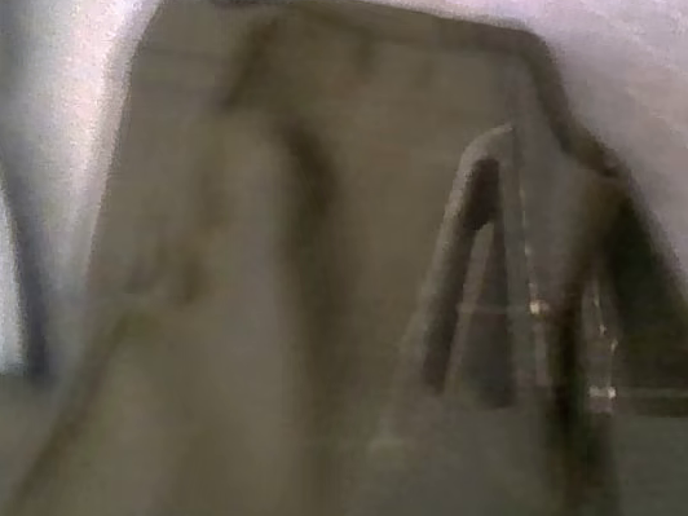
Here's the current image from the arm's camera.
How far is point (614, 146) from point (10, 128) (metres)?

0.146

How far is point (670, 217) from point (463, 54) (metres)?

0.046

How far is point (453, 79) from point (577, 5) (metres)?

0.026

Find the distance between point (577, 5) and the camera. In metres, please.

0.142

Need to know if point (10, 128) is further from the camera than point (670, 217). Yes or no?

yes

